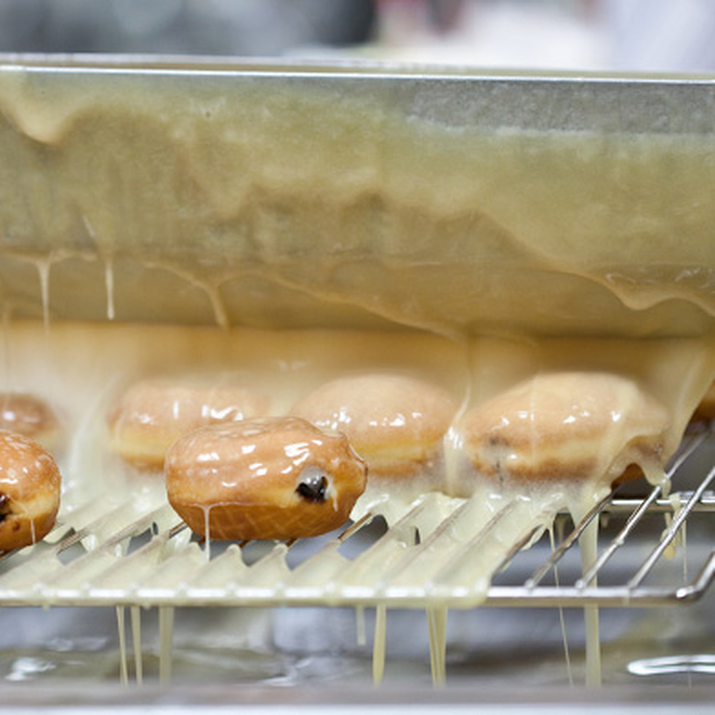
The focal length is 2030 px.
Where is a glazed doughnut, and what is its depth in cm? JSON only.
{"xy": [566, 430], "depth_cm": 90.2}
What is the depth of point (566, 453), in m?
0.90
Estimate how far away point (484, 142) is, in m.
0.89
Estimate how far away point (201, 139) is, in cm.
92.3
